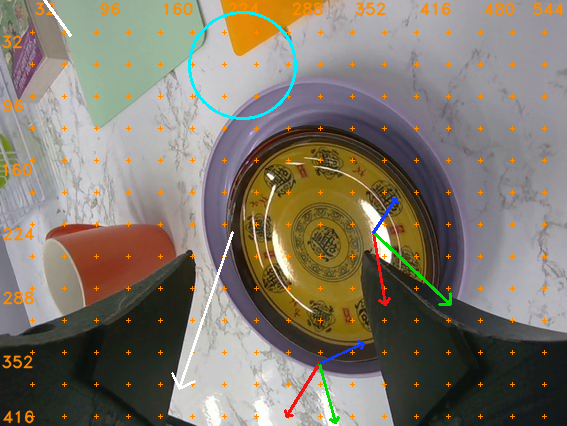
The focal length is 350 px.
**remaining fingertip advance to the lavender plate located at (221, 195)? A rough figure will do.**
113 mm

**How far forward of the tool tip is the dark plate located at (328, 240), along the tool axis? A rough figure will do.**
56 mm

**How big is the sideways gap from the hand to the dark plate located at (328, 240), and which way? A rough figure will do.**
right 33 mm

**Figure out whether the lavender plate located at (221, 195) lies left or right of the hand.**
left

